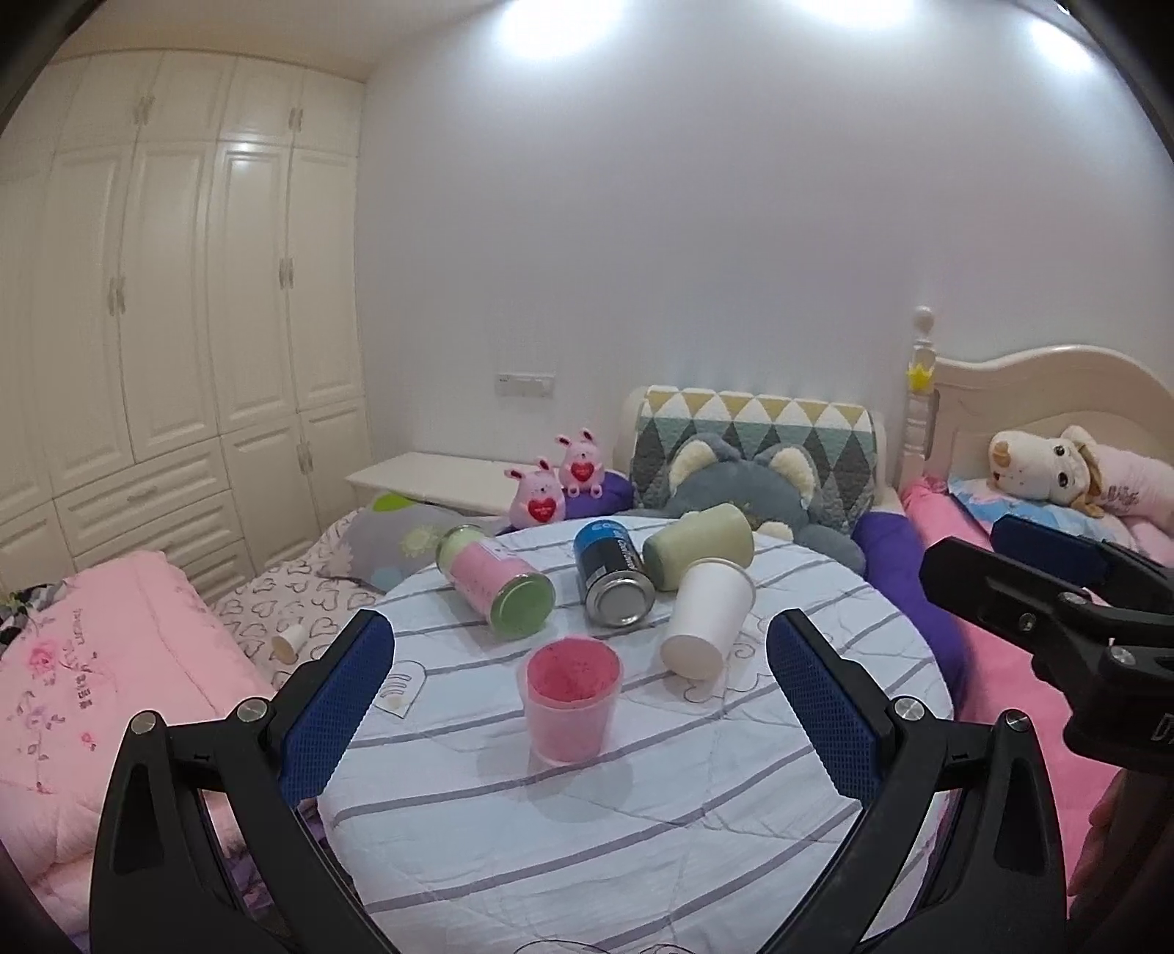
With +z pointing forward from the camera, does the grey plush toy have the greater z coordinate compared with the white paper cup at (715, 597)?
yes
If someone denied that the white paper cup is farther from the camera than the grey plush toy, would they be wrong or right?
right
